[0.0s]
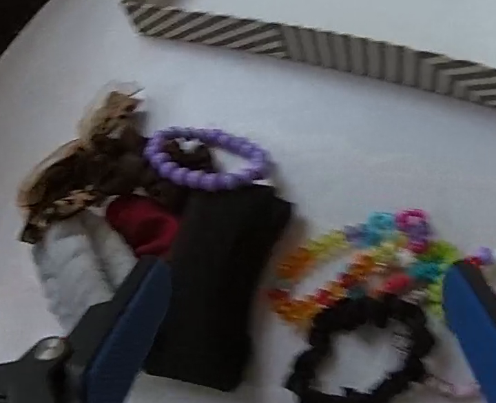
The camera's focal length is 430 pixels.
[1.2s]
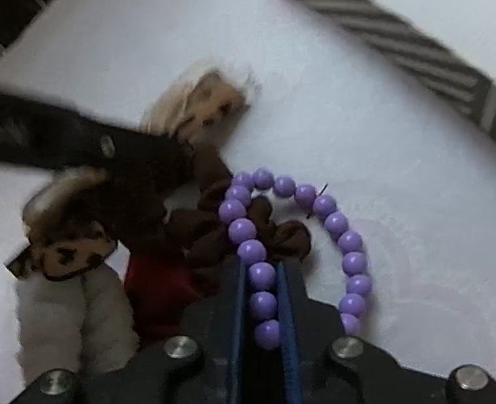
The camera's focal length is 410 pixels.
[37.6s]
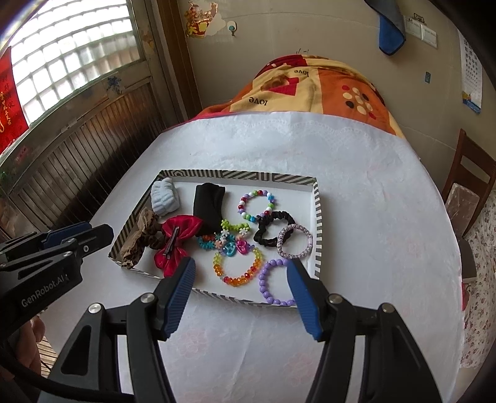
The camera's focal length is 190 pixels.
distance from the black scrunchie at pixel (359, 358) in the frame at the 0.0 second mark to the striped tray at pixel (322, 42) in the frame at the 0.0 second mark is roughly nineteen centimetres
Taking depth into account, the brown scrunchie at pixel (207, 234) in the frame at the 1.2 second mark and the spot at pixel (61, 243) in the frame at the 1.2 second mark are five centimetres apart.
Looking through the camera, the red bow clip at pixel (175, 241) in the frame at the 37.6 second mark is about twenty-eight centimetres away.
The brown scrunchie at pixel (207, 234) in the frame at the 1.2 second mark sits fourteen centimetres from the camera.
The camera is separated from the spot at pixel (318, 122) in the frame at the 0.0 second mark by twenty-five centimetres.
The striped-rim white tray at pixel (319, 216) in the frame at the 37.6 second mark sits twenty-seven centimetres from the camera.
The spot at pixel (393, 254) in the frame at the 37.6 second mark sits twenty-four centimetres from the camera.
